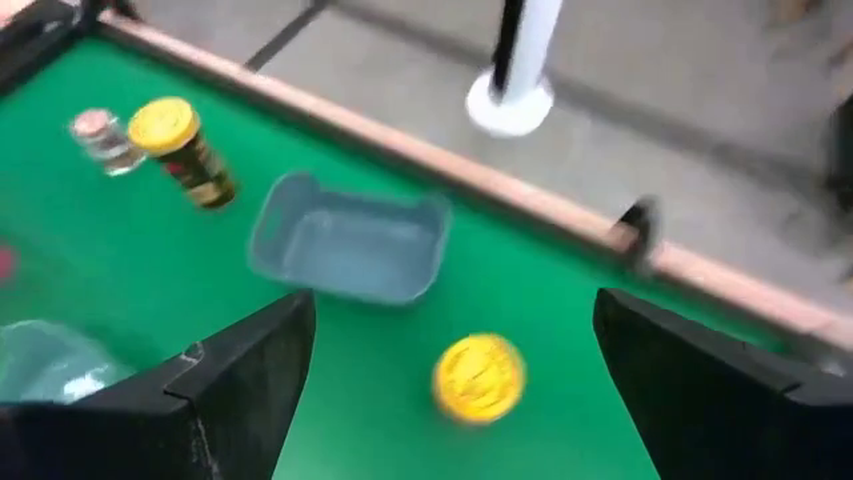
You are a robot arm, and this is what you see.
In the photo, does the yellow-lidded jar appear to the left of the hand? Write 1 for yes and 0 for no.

0

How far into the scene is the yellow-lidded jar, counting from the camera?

Depth: 266mm.

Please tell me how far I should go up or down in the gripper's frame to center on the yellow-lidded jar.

That's 118mm down, gripper frame.

